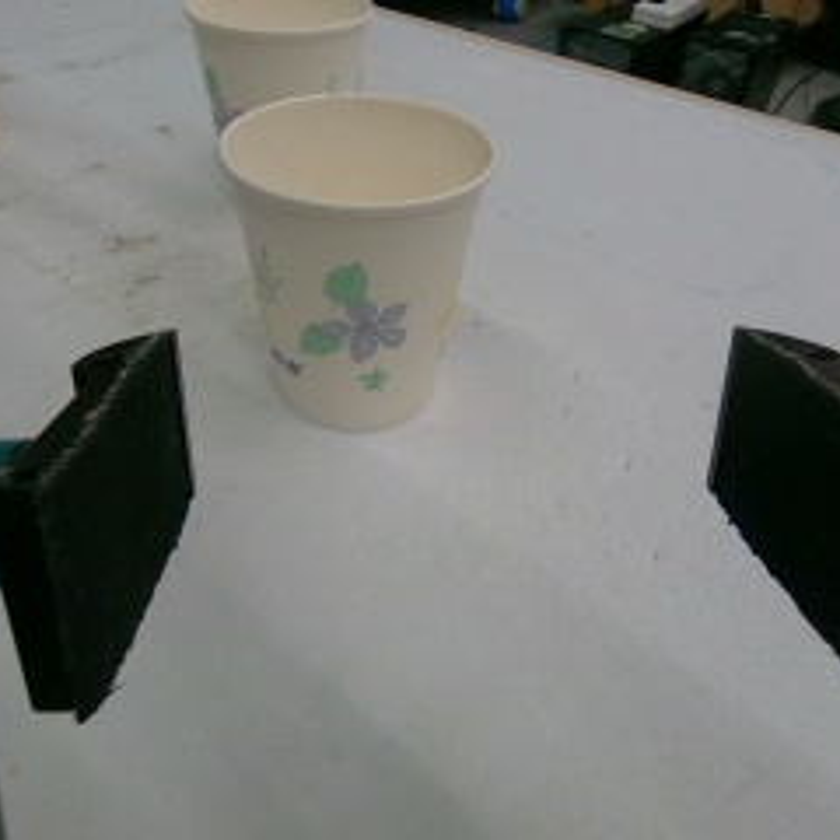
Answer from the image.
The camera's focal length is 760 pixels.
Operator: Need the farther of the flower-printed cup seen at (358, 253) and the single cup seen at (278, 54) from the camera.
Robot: The single cup.
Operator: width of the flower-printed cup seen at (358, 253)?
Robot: 58 millimeters.
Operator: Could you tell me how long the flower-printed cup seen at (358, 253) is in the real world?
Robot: 99 millimeters.
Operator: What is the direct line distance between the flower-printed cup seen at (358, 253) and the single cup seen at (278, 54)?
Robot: 128 millimeters.
